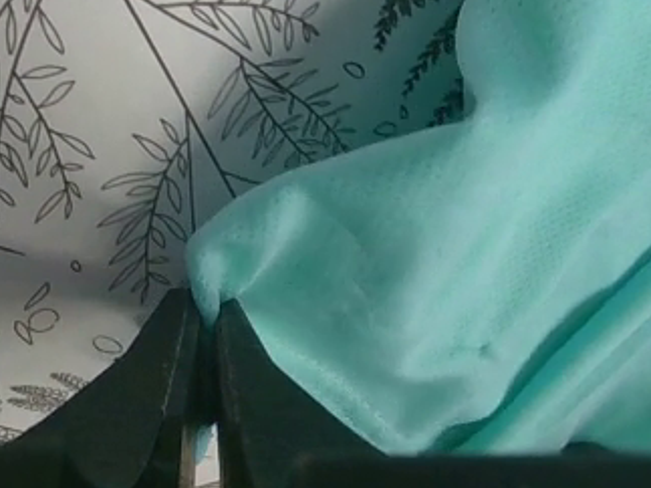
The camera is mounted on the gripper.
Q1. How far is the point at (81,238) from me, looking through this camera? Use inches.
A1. ~5.2in.

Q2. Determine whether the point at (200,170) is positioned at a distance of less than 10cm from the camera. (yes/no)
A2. No.

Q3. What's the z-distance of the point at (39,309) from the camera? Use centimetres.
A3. ~13.9cm.

